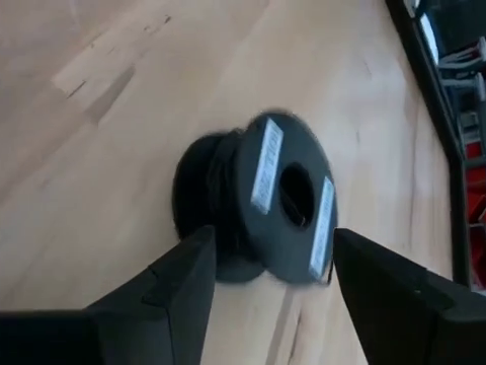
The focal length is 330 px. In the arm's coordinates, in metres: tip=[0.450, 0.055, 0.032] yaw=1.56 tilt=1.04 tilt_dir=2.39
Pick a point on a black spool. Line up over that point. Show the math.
Black spool: pixel (269, 198)
Spot straight below the gripper: (274, 240)
Error right in the image ~ -0.004 m
Error up in the image ~ 0.014 m
Image right, in the arm's axes = (cos(yaw), sin(yaw)) = (cos(1.56), sin(1.56)) = (0.011, 1.000)
Image up, in the arm's axes = (-sin(yaw), cos(yaw)) = (-1.000, 0.011)
Move = error right * image right + error up * image up = -0.004 * (0.011, 1.000) + 0.014 * (-1.000, 0.011) = (-0.014, -0.004) m
New position = tip + move = (0.450, 0.055) + (-0.014, -0.004) = (0.436, 0.051) m
Length of the move = sqrt((-0.014)**2 + (-0.004)**2) = 0.015 m
Lined up to begin with (within 0.02 m)? 0.015 < 0.02, so yes
